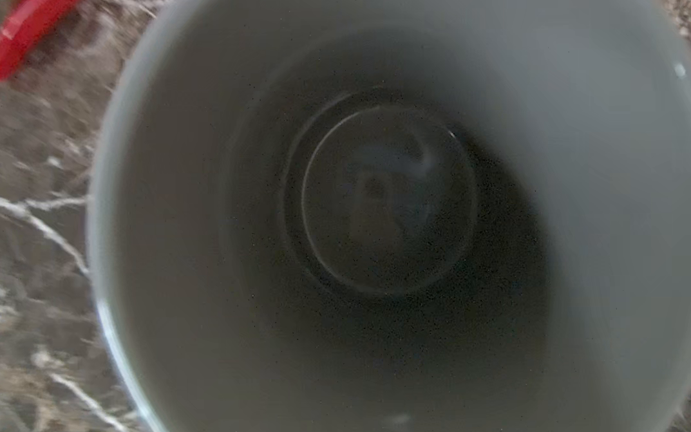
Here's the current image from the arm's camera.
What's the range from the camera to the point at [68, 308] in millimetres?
337 mm

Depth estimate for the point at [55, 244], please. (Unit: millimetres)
356 mm

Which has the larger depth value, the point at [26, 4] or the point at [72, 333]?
the point at [26, 4]

